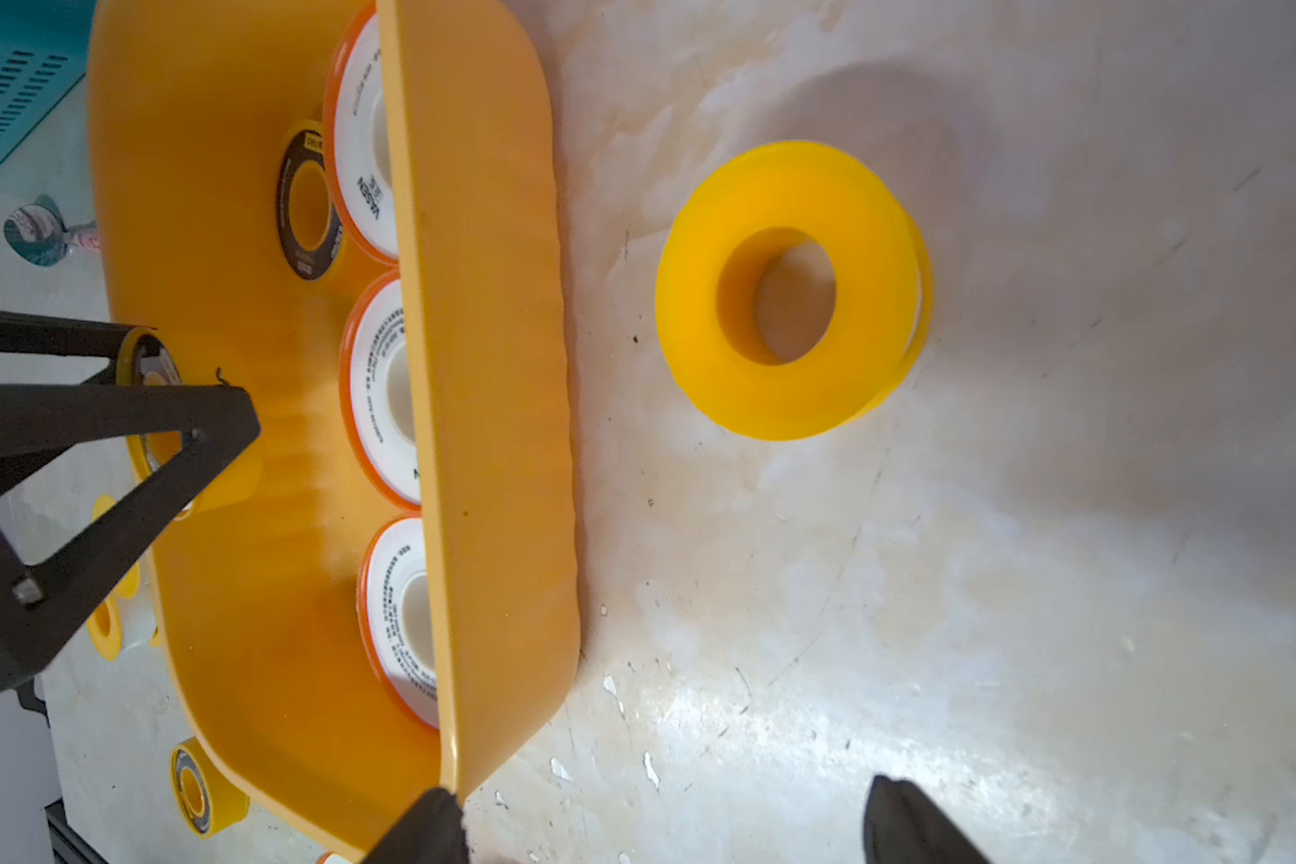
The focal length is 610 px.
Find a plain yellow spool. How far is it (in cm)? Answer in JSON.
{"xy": [688, 343], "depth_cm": 14.3}
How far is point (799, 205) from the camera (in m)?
0.13
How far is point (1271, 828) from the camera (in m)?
0.12
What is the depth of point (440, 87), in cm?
13.9
